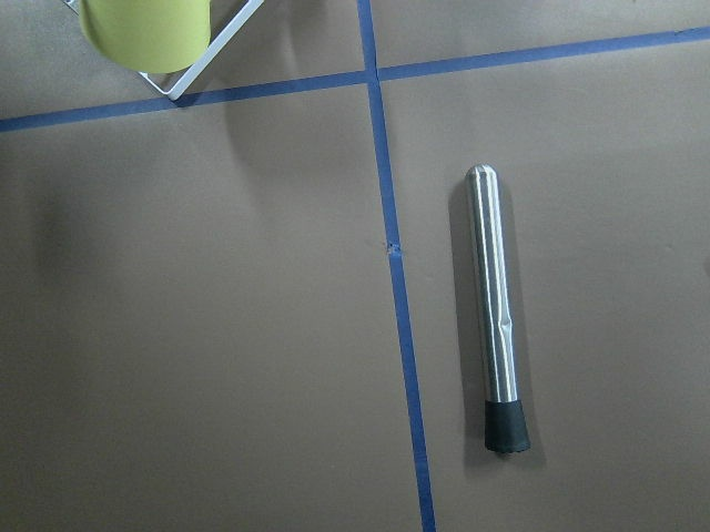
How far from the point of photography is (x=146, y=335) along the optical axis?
0.394 metres

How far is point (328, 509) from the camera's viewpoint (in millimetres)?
390

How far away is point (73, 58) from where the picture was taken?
15.70 inches

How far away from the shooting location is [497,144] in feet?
1.287

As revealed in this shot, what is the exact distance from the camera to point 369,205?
1.290 ft

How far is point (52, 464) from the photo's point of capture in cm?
39.4

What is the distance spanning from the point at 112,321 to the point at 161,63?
0.199m

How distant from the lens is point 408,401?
15.36 inches

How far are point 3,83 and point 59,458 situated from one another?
0.294 meters

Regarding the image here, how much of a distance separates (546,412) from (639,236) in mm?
151

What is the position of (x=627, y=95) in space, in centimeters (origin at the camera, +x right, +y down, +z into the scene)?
(20.6, -13.2, 39.1)

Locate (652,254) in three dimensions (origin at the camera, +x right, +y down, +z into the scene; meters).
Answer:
(0.224, -0.011, 0.388)

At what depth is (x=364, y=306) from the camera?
392 mm

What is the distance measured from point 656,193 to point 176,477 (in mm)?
422

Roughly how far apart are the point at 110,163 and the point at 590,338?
39.0 cm

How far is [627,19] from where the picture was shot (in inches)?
15.41

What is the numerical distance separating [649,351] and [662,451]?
7.6 cm

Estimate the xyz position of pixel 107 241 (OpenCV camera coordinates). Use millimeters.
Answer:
(-191, -21, 396)
